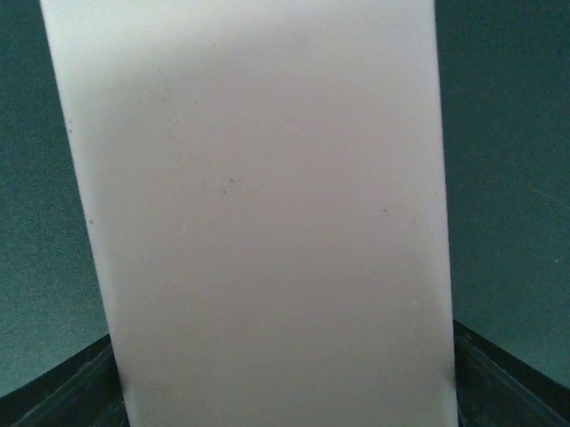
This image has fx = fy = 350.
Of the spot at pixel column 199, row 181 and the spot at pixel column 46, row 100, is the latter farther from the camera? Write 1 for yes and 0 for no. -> 1
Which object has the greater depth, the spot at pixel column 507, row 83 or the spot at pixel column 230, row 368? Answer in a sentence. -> I think the spot at pixel column 507, row 83.
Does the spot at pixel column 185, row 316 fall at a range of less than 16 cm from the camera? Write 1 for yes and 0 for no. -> 1
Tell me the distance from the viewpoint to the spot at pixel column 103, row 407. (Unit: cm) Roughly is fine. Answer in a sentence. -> That's 7 cm.
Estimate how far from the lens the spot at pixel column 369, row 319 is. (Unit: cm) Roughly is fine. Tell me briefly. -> Close to 7 cm.
